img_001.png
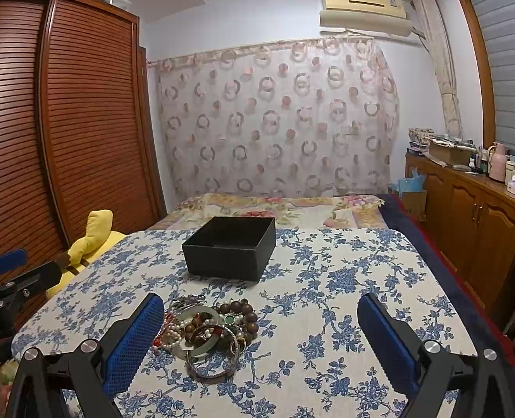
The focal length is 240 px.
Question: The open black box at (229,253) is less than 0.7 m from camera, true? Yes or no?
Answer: Yes

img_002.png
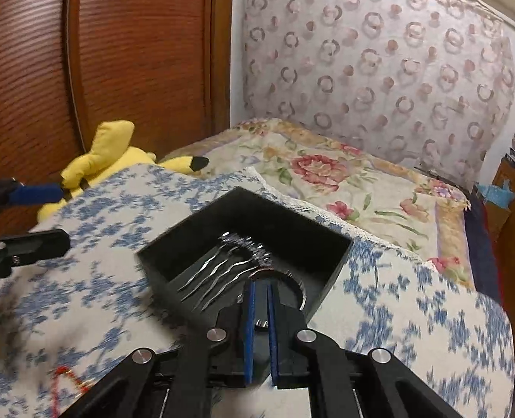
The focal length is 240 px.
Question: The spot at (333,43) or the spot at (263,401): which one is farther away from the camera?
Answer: The spot at (333,43)

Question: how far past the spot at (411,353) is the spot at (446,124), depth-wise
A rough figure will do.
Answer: 1.2 m

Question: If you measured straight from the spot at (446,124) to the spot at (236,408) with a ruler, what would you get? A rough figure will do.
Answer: 2.1 m

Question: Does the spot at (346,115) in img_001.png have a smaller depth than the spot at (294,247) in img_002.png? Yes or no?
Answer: No

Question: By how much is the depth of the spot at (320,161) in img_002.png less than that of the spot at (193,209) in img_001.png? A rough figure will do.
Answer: 0.4 m

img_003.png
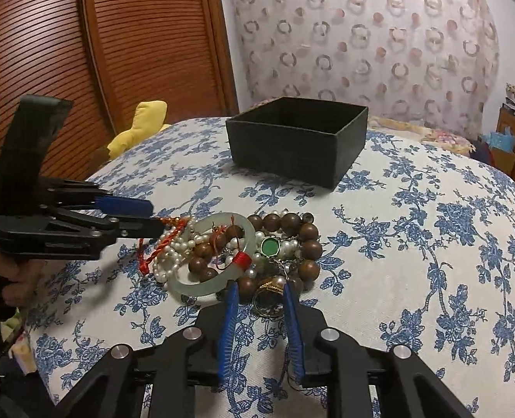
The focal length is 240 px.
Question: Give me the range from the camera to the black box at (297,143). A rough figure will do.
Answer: 0.2 m

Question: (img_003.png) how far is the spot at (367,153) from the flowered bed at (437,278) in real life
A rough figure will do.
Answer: 0.2 m

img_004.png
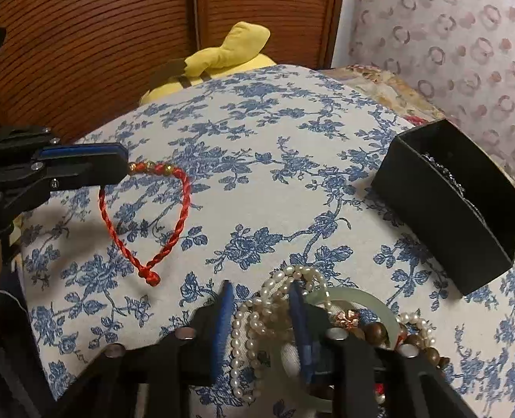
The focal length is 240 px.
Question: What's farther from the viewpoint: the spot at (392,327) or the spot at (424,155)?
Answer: The spot at (424,155)

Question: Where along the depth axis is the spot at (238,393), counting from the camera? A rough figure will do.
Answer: 0.1 m

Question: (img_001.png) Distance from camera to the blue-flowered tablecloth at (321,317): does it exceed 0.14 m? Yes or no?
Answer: Yes

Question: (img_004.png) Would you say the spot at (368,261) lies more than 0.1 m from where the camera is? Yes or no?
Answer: Yes

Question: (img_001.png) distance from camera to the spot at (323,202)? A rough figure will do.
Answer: 1.5 m

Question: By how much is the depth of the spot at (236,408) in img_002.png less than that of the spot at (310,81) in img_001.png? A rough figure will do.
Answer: 1.8 m

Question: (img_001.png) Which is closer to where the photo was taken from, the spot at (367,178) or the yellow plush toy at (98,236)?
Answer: The yellow plush toy at (98,236)

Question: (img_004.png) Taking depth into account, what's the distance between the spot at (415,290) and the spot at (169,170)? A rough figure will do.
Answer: 0.2 m

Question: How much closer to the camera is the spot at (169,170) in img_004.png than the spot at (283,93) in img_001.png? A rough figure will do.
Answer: 1.9 m

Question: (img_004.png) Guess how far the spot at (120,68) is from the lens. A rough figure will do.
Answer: 0.6 m

